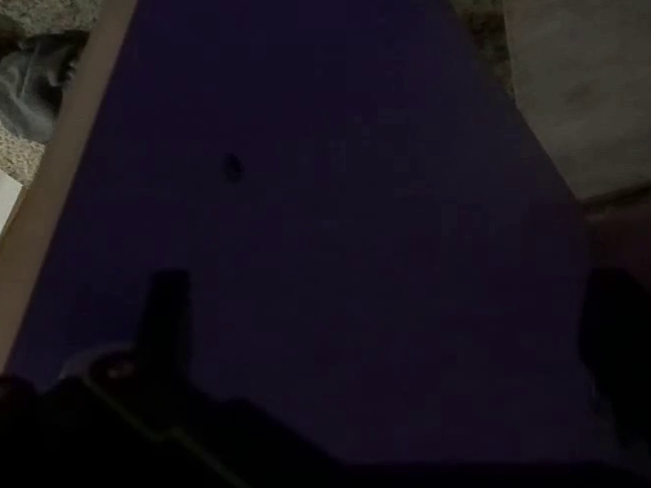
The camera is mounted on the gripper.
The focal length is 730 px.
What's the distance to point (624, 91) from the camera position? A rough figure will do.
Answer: I'd say 0.90 m.
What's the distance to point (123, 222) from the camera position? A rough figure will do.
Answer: I'd say 0.15 m.
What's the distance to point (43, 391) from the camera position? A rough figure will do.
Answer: I'd say 0.12 m.
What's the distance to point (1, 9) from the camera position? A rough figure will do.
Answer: I'd say 1.02 m.
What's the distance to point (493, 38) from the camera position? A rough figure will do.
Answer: I'd say 1.10 m.
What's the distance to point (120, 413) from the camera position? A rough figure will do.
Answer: I'd say 0.10 m.
